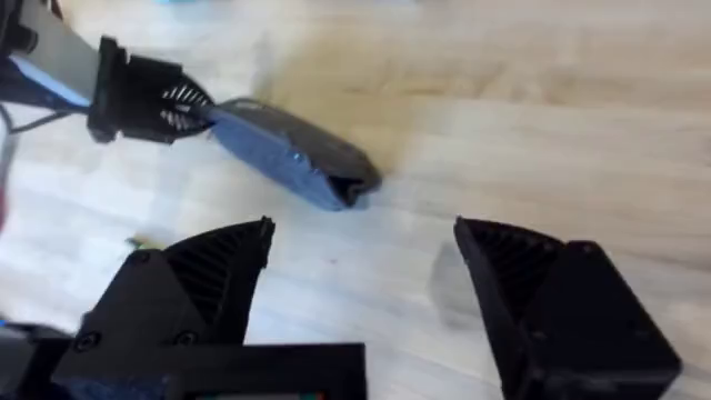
> Estimate the real-world distance between pixel (x=296, y=49) and the bag at (x=296, y=156).
I get 21.4 cm.
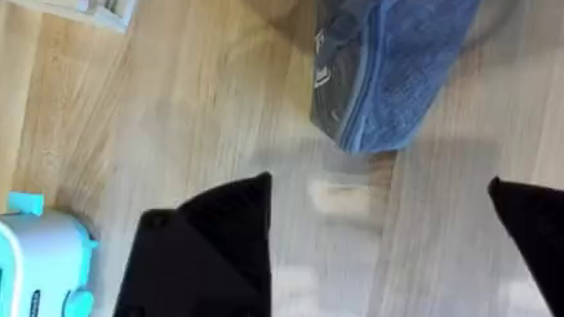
> Estimate the real-world distance between the bag at (x=387, y=59) and pixel (x=182, y=184).
I get 19.4 cm.
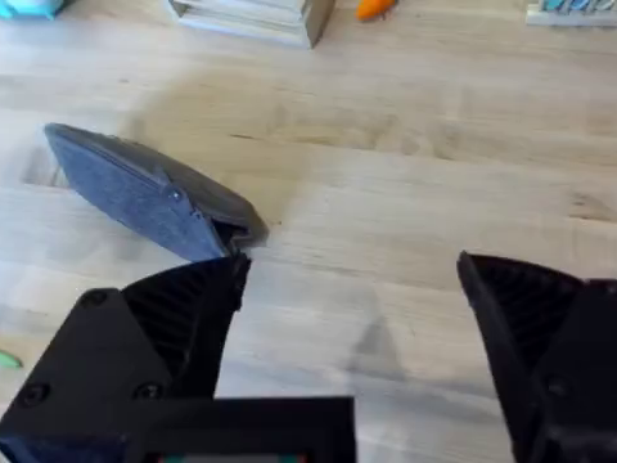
> Estimate the real-world distance between pixel (x=570, y=122) and the pouch at (x=143, y=193).
I get 43.0 cm.
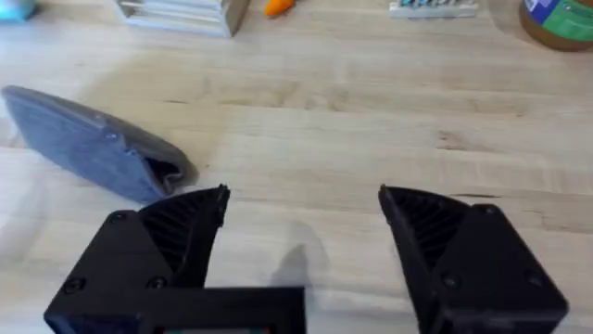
> Estimate the real-world distance between pixel (x=493, y=44) and pixel (x=289, y=231).
I get 39.2 cm.
